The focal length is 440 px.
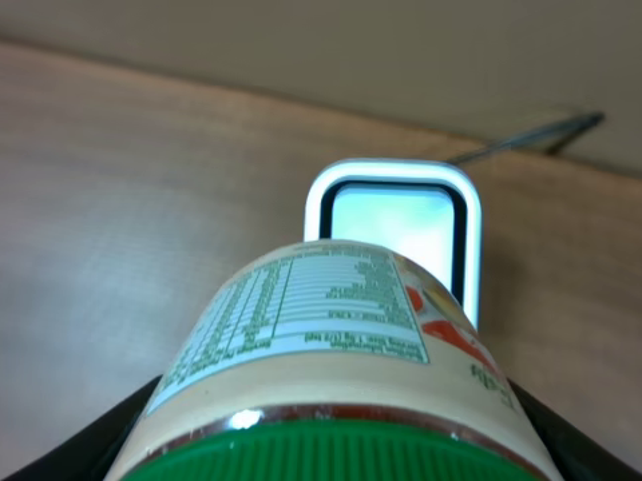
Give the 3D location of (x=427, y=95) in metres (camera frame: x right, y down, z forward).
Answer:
(0.072, -0.098, 0.288)

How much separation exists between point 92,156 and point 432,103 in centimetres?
26.0

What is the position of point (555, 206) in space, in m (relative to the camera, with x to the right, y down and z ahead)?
(0.166, -0.024, 0.300)

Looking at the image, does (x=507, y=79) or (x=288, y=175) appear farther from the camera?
(x=288, y=175)

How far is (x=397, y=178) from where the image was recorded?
21.8 centimetres

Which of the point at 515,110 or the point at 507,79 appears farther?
the point at 515,110

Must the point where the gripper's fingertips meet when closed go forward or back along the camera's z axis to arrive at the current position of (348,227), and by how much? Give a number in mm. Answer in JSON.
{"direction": "forward", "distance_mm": 120}

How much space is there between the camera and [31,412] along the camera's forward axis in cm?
27.5

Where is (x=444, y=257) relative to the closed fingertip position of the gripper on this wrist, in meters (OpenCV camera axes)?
(0.058, -0.026, 0.116)

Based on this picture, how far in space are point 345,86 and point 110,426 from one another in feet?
0.914

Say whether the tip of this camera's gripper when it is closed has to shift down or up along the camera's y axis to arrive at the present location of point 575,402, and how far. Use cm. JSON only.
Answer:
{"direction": "down", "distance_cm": 6.3}

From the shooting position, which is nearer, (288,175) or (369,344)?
(369,344)

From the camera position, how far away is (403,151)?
0.323m

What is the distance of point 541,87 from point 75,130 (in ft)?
1.121

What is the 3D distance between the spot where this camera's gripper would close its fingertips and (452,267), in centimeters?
13.3

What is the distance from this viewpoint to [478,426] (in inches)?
2.23

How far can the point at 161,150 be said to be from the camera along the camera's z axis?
1.112ft

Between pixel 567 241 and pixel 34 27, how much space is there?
439 mm

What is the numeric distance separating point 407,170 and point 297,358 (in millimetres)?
172

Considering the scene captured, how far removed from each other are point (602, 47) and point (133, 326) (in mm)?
319

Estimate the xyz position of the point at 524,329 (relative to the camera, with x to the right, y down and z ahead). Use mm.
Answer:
(130, 57, 272)

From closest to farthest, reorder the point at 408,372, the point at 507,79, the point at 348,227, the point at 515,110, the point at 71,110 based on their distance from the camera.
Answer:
the point at 408,372 < the point at 348,227 < the point at 507,79 < the point at 515,110 < the point at 71,110

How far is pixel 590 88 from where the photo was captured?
241 millimetres

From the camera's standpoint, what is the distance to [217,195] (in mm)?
322

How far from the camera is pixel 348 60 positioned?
28.0cm

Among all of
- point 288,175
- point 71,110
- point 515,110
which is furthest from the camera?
point 71,110

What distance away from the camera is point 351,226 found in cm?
21.5
